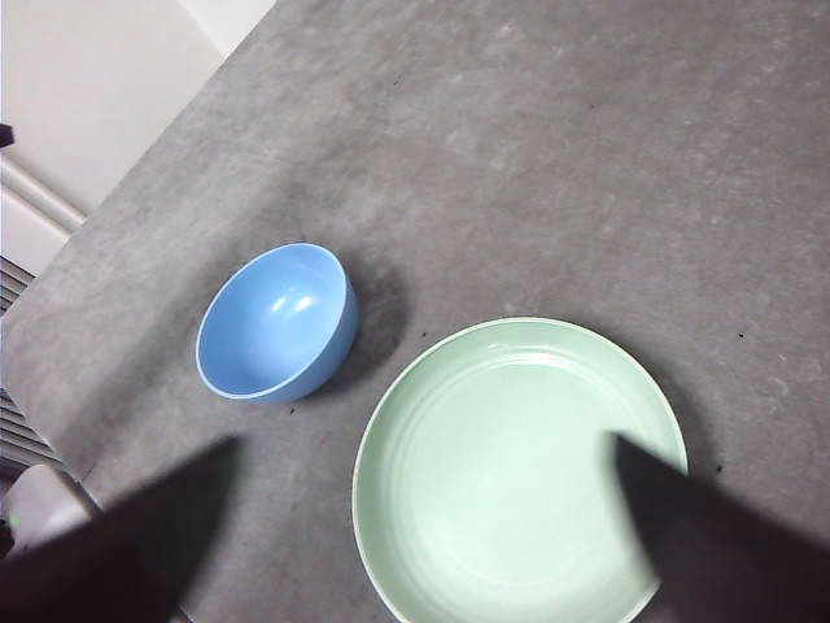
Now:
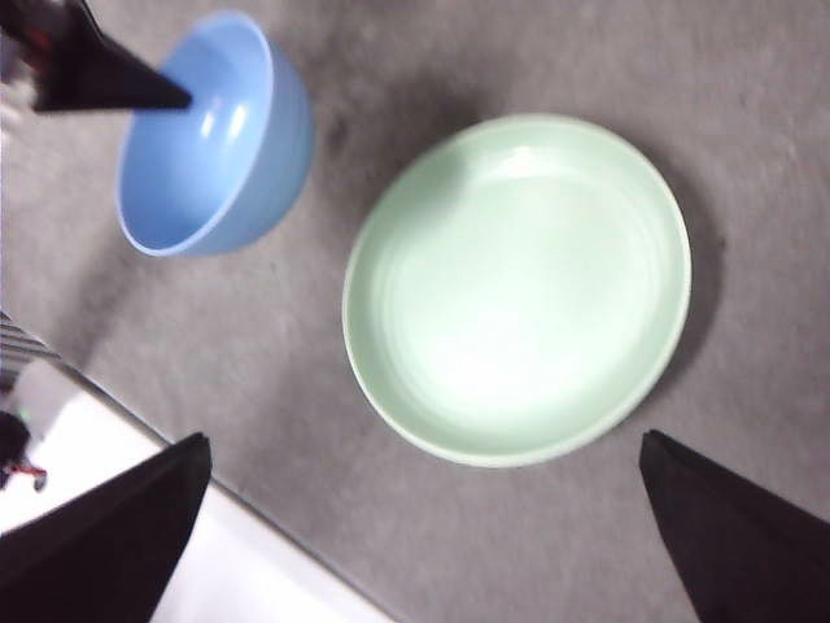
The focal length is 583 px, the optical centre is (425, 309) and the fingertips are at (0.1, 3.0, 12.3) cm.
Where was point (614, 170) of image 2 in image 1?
[619, 378]
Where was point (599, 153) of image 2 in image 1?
[607, 361]
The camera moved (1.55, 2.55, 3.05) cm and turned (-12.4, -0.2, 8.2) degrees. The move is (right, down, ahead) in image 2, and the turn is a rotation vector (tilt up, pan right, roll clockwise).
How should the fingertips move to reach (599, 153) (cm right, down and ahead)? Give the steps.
Match in image 1: (607, 361)
Lens distortion: small
Corrected for the turn = (607, 361) rotated by (12.4, 0.2, -8.2) degrees = (607, 208)
Disparity in y = 208 - 153 = 55 px
Pixels from centre = 208 - 309 = -101 px
Depth = (focal length * move down - pixels from centre * move ahead) / disparity = (583 * 2.55 - (-101) * 3.05) / 55 = (1486.65 - (-308.05)) / 55 = 1794.7 / 55 = 32.6 cm
Right of the camera = (x - centre x) * depth / focal length = (599 - 425) * 32.6 / 583 = 9.7 cm
Down from the camera = (y - centre y) * depth / focal length = (153 - 309) * 32.6 / 583 = -8.7 cm
Offset = (right, down, depth) - fingertips = (9.7, -8.7, 32.6) - (0.1, 3.0, 12.3) = (9.6, -11.7, 20.3) cm
Would closing now pinch that exact spot? no
